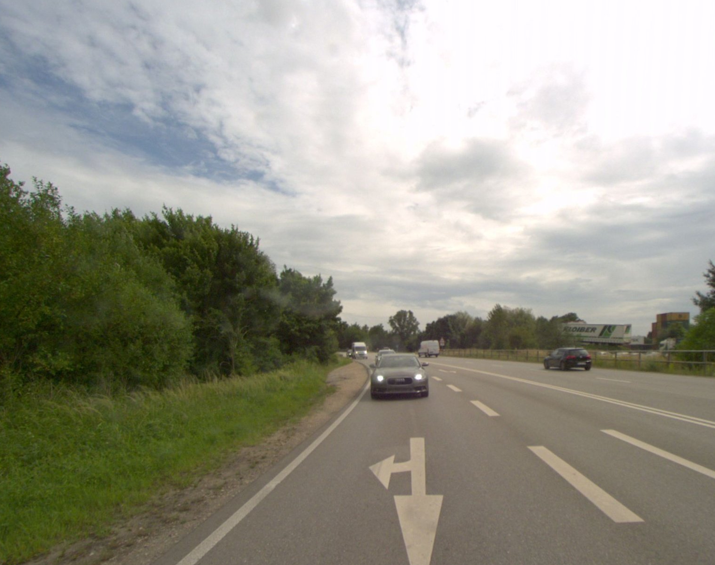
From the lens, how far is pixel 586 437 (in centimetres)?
658

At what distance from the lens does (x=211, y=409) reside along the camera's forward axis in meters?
11.3

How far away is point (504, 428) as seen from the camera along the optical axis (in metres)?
7.93

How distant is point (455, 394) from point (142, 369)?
10.3m

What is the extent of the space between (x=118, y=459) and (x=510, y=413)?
312 inches

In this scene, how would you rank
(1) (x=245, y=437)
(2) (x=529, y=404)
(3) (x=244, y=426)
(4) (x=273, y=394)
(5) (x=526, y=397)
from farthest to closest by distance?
(4) (x=273, y=394) > (5) (x=526, y=397) > (2) (x=529, y=404) > (3) (x=244, y=426) > (1) (x=245, y=437)

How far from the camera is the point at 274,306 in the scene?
83.7 feet

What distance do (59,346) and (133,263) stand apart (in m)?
4.95

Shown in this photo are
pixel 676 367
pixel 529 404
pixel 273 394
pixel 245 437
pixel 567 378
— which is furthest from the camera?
pixel 676 367

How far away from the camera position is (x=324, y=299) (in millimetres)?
43736

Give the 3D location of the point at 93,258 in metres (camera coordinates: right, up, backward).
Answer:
(-6.80, 0.48, -12.80)

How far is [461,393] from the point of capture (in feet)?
47.6

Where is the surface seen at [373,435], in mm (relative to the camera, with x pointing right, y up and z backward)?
(346, -3016, -8135)

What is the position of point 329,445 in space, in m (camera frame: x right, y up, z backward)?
(-0.46, -2.92, -7.41)

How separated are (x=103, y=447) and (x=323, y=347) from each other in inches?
1466

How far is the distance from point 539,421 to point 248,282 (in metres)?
20.4

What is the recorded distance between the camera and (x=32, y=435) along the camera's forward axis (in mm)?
7124

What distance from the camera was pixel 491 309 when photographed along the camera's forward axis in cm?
7556

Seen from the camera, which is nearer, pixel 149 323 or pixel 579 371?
pixel 149 323

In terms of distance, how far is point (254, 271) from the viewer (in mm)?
25448

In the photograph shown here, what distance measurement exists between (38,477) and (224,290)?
66.9 feet

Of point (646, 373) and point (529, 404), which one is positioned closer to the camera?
point (529, 404)
